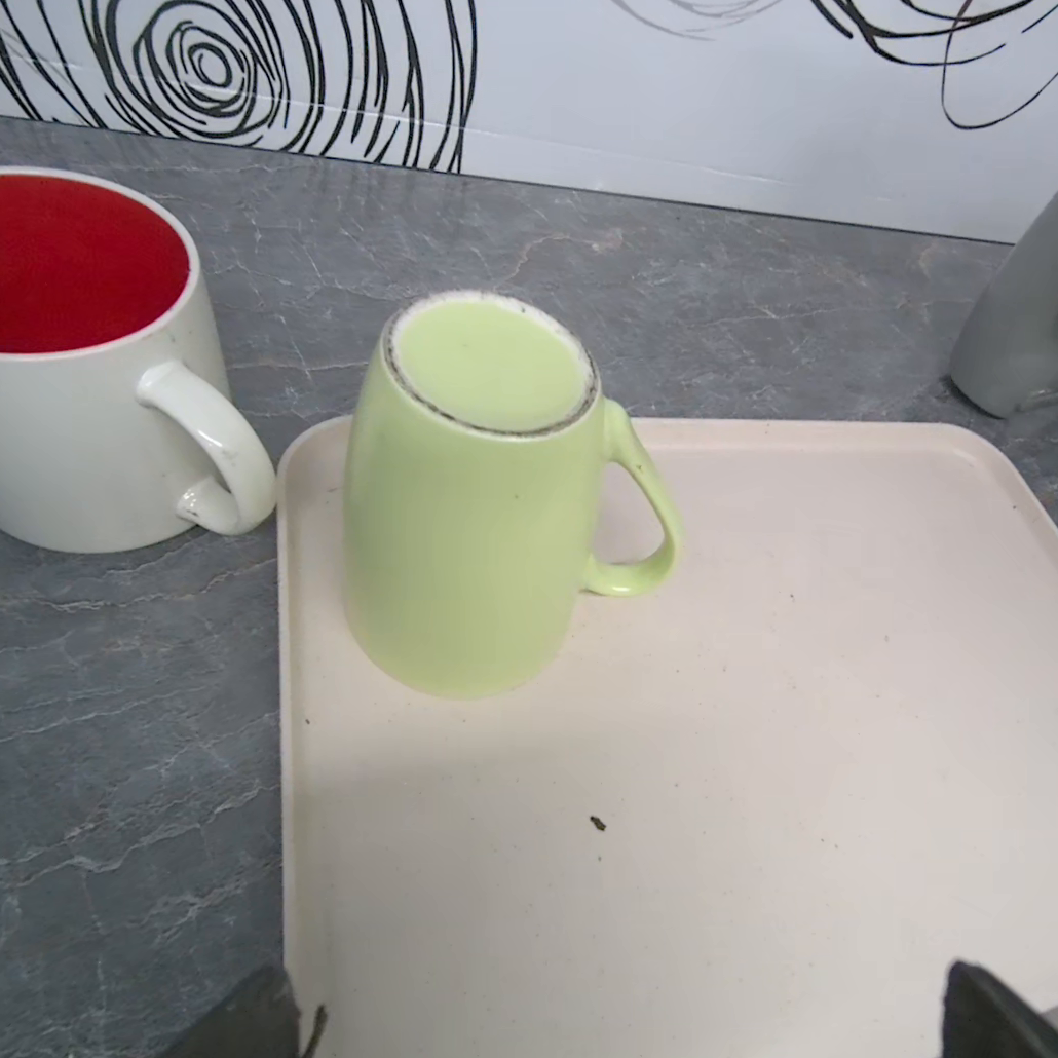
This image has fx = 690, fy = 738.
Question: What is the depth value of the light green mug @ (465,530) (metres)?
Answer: 0.187 metres

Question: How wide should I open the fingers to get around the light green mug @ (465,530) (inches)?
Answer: 3.9 inches

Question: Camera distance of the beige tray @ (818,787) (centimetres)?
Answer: 26.2 centimetres

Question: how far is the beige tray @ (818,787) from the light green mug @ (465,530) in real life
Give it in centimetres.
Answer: 16.2 centimetres

